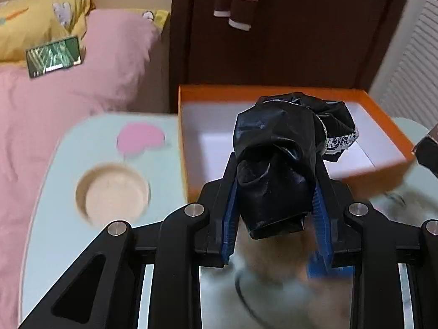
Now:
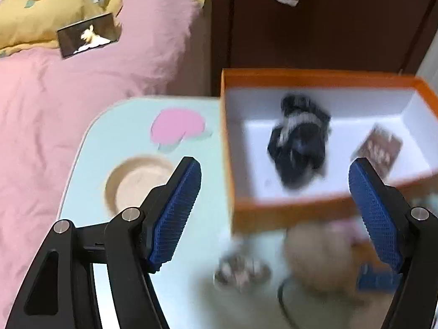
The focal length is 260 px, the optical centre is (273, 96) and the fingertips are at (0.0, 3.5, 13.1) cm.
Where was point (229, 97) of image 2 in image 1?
[186, 112]
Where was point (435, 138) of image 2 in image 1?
[378, 141]
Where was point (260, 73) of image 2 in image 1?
[215, 90]
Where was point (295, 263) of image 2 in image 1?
[248, 255]
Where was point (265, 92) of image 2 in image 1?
[220, 107]
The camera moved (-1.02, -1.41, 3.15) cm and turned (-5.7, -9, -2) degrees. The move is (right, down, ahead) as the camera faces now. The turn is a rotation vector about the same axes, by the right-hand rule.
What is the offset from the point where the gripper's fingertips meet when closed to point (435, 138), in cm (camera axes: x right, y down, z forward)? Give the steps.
Same point in image 1: (378, 141)
Lens distortion: too large to triangulate
Depth ≈ 25.1 cm
Right of the camera ≈ 18.4 cm
Down from the camera ≈ 4.8 cm
Offset = (right, down, depth) − fingertips = (18.4, 4.8, 25.1) − (0.0, 3.5, 13.1) = (18.4, 1.3, 12.0) cm
Between the fingers? no
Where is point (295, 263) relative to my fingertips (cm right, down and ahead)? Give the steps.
Same point in image 1: (248, 255)
Lens distortion: too large to triangulate
Depth ≈ 15.1 cm
Right of the camera ≈ 1.5 cm
Down from the camera ≈ 11.4 cm
Offset = (right, down, depth) − fingertips = (1.5, 11.4, 15.1) − (0.0, 3.5, 13.1) = (1.5, 7.9, 2.0) cm
Between the fingers? no
